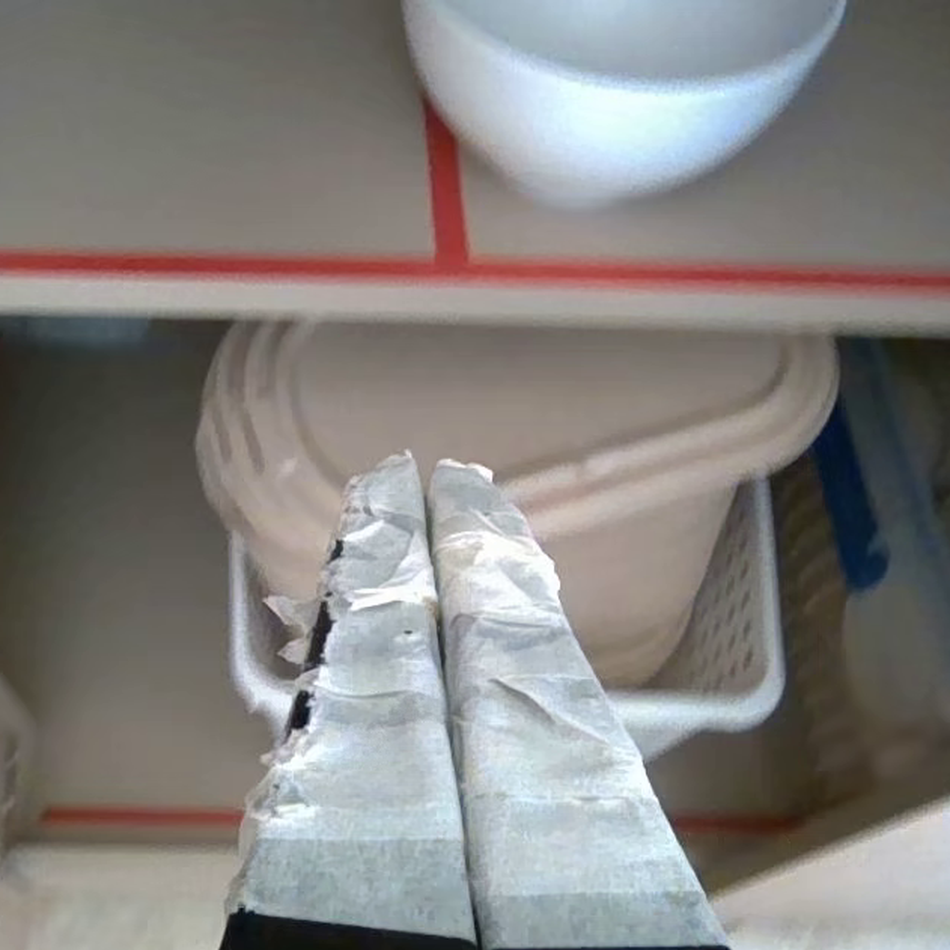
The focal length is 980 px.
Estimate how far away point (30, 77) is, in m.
0.288
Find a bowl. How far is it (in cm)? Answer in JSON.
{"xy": [604, 95], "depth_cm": 22.4}
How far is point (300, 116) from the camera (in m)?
0.291
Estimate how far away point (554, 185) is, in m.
0.267
